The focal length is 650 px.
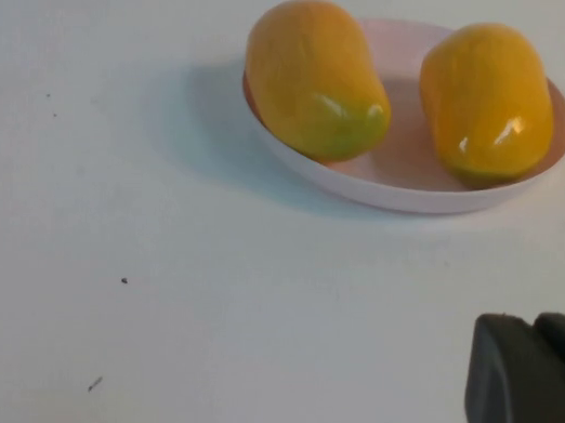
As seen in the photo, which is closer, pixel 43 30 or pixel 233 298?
pixel 233 298

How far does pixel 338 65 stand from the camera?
1.047ft

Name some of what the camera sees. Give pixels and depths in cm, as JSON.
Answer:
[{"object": "plate", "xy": [399, 189], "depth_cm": 30.6}]

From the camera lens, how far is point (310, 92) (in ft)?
1.023

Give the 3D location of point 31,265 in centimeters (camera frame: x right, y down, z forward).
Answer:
(-10.7, 2.3, 28.2)

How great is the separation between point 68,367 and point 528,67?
0.257 meters

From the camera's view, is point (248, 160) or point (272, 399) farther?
point (248, 160)

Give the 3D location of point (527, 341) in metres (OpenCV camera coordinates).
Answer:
(0.037, 0.020, 0.100)

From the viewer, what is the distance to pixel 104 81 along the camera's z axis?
1.312 feet

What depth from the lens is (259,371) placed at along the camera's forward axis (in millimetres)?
250

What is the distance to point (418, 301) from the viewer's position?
285 mm

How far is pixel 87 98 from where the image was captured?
38.4 cm

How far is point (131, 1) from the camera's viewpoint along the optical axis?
1.595 ft

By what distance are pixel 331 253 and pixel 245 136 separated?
10.0cm

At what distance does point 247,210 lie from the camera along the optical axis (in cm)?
32.1

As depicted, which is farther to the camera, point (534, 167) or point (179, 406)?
point (534, 167)

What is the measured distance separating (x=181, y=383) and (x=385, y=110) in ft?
0.515

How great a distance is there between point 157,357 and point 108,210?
9.0cm
